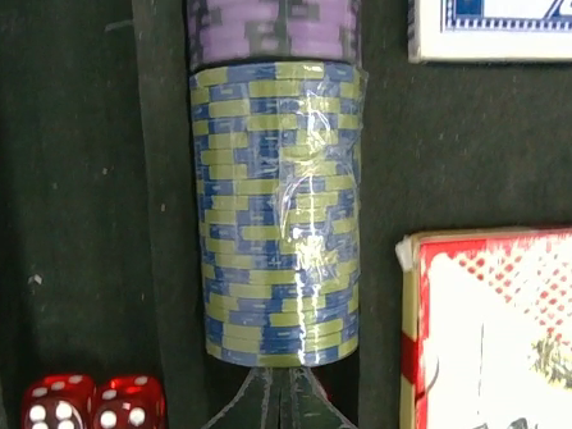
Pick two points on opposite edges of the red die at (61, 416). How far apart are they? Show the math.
True size: about 1.8 cm
Opposite edges: (22, 416), (91, 416)
Size in pixels = 91 - 22 = 69 px
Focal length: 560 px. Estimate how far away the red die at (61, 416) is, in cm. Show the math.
Distance = focal length * true size / size in pixels = 560 * 1.8 / 69 = 14.6 cm
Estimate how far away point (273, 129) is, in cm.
11.5
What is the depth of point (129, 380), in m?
0.16
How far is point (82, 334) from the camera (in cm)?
15.9
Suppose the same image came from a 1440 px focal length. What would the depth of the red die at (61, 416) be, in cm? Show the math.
Distance = focal length * true size / size in pixels = 1440 * 1.8 / 69 = 37.6 cm
